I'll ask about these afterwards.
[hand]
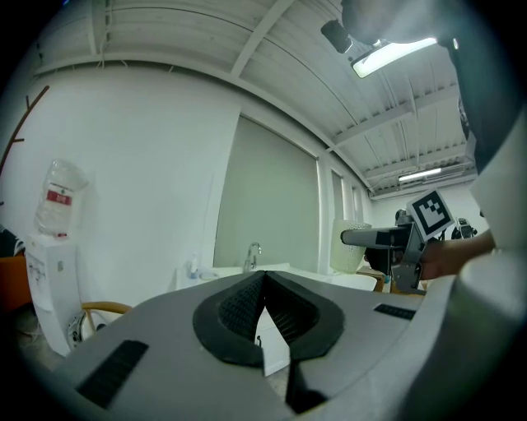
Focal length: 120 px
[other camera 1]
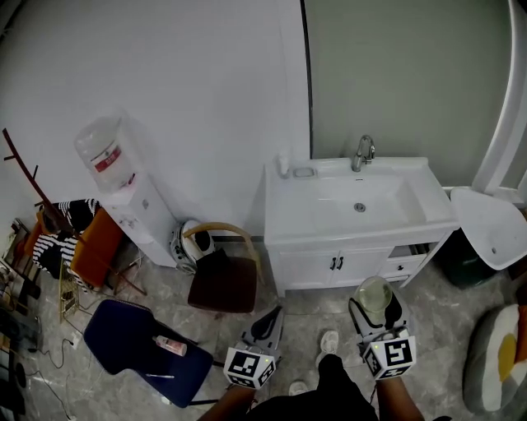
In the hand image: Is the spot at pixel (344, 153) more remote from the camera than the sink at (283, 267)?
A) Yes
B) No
A
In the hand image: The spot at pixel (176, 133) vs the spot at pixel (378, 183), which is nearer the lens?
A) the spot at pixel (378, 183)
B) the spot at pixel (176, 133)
B
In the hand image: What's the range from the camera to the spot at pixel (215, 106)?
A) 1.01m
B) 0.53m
A
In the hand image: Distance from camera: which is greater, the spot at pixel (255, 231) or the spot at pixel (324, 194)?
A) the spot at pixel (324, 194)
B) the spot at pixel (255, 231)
A
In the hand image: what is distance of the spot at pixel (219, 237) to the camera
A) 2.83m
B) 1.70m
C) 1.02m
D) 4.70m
C
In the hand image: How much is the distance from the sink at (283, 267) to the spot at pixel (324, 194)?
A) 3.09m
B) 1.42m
B
